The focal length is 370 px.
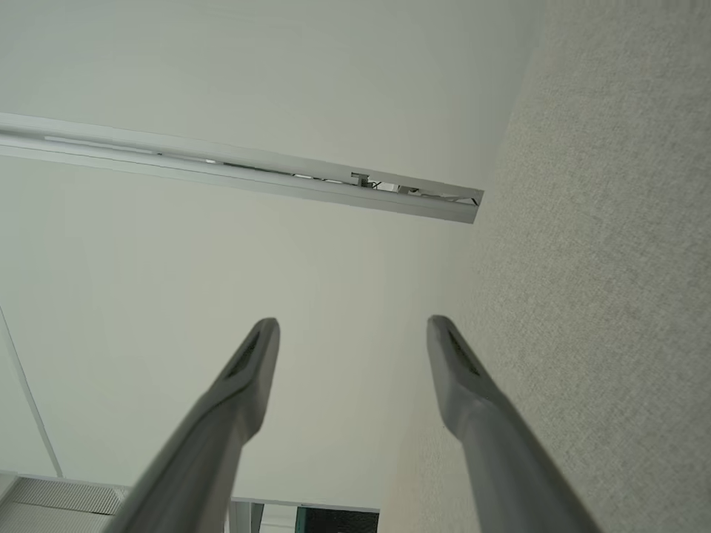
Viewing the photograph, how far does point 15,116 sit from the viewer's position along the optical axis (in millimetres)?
636

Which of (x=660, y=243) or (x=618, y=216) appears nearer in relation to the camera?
(x=660, y=243)

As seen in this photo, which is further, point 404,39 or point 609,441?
point 404,39

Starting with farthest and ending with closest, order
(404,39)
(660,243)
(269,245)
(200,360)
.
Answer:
1. (200,360)
2. (269,245)
3. (404,39)
4. (660,243)

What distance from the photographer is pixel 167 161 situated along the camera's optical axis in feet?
2.191

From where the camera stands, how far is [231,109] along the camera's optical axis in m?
0.636

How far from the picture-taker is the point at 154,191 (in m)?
0.682

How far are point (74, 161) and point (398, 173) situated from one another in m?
0.588

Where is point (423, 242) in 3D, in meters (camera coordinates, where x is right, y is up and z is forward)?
(0.131, 0.046, 0.721)

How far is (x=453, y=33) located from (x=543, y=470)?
0.673m

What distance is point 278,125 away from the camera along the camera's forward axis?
0.646 meters

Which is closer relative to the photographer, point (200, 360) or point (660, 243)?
point (660, 243)

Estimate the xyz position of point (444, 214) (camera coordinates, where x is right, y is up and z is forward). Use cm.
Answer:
(16.9, 9.8, 70.6)

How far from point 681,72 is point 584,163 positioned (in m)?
0.064

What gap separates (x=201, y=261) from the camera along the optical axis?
2.402 ft

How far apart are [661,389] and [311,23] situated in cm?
64.3

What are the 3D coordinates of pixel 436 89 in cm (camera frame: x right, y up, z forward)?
(13.3, 29.0, 62.5)

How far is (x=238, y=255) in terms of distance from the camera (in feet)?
2.388

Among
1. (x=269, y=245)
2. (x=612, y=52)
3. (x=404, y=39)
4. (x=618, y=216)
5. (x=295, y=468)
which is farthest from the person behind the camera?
(x=295, y=468)

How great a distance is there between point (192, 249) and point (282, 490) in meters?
0.735

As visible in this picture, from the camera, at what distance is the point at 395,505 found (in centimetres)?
51.1

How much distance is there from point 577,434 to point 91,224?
83.5cm

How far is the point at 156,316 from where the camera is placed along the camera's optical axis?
2.554 ft
